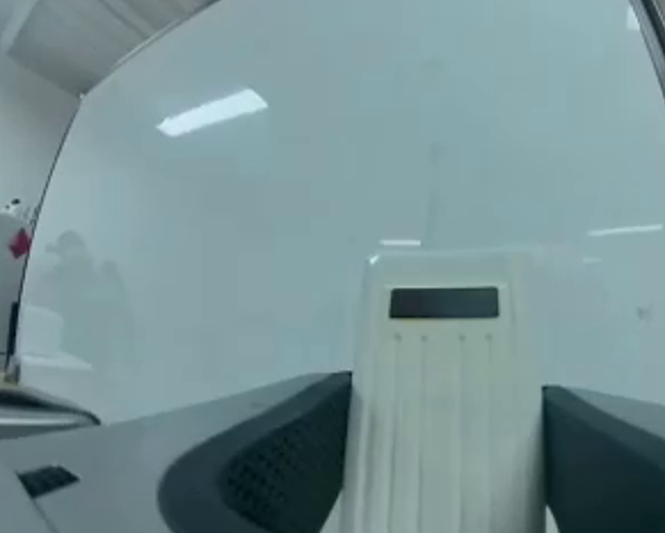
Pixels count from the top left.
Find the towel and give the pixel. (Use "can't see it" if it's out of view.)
can't see it

